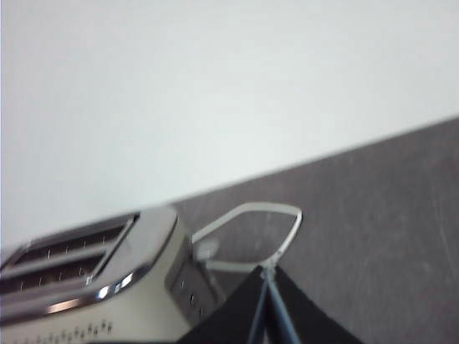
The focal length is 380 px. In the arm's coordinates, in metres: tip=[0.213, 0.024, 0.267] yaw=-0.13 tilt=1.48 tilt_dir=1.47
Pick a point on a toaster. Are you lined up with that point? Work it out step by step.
Toaster: at (93, 285)
Where the gripper would land if it went straight down: below the picture
Offset right in the picture: about -0.183 m
Offset up in the picture: about 0.144 m
Picture right, in the arm's axes = (cos(yaw), sin(yaw)) = (cos(-0.13), sin(-0.13)) = (0.992, -0.130)
Picture up, in the arm's axes = (-sin(yaw), cos(yaw)) = (0.130, 0.992)
Move = offset right * picture right + offset up * picture up = -0.183 * (0.992, -0.130) + 0.144 * (0.130, 0.992) = (-0.163, 0.167) m
New position = tip + move = (0.213, 0.024) + (-0.163, 0.167) = (0.050, 0.191) m
Distance to move = sqrt((-0.163)^2 + 0.167^2) = 0.233 m
Lined up (within 0.02 m)? 0.233 >= 0.02, so no
